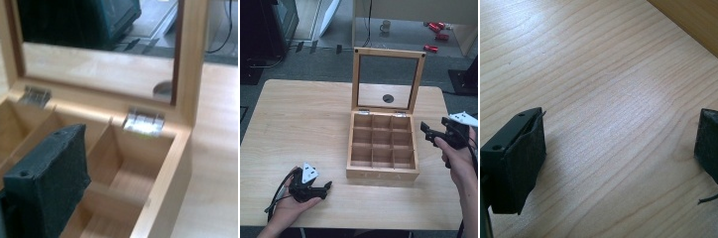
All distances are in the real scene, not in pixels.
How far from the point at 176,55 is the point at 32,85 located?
0.174m

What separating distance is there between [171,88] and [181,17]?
6.1 cm

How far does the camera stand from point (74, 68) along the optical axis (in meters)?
0.293

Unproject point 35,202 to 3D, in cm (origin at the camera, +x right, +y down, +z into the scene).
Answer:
(-2.1, 2.1, 6.9)

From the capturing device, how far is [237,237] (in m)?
0.221

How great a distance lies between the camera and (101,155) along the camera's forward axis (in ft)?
0.839

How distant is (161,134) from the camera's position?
0.237 meters

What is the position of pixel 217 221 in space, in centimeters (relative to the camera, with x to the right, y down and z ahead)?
(9.4, 9.9, 23.5)

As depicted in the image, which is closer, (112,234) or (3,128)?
(112,234)

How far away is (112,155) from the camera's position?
0.274 meters

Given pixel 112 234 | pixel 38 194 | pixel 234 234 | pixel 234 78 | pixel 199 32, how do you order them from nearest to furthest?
pixel 38 194 < pixel 199 32 < pixel 234 234 < pixel 112 234 < pixel 234 78

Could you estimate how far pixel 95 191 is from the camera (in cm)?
21.2

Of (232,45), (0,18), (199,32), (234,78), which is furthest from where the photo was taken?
(232,45)

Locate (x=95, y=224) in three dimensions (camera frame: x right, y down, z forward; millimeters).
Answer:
(-22, 103, 259)

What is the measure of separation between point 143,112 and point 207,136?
0.357ft

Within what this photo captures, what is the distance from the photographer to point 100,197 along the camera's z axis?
8.54 inches

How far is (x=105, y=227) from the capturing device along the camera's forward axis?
0.254 metres

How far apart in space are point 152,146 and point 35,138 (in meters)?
0.117

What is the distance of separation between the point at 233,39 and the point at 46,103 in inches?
66.46

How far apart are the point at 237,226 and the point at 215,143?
0.103 metres

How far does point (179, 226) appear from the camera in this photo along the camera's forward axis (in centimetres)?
24.2

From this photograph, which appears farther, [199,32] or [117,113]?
[117,113]

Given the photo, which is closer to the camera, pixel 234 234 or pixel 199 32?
pixel 199 32
